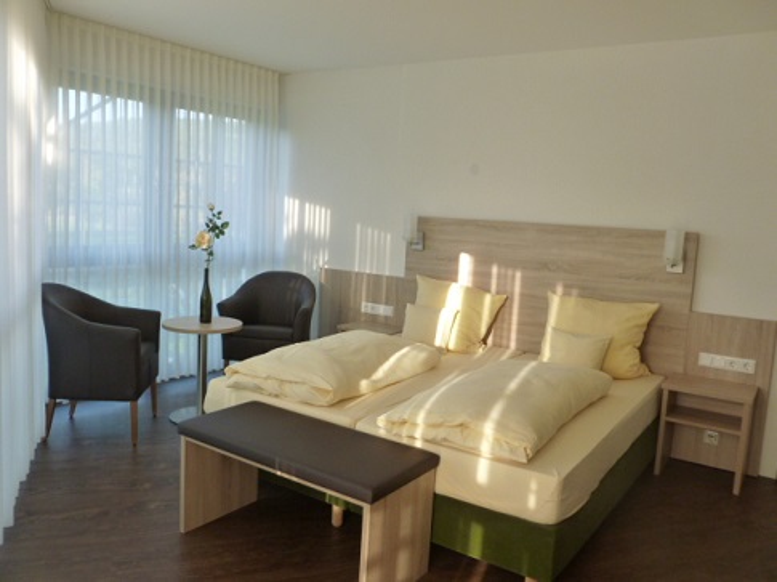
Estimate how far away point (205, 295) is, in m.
4.17
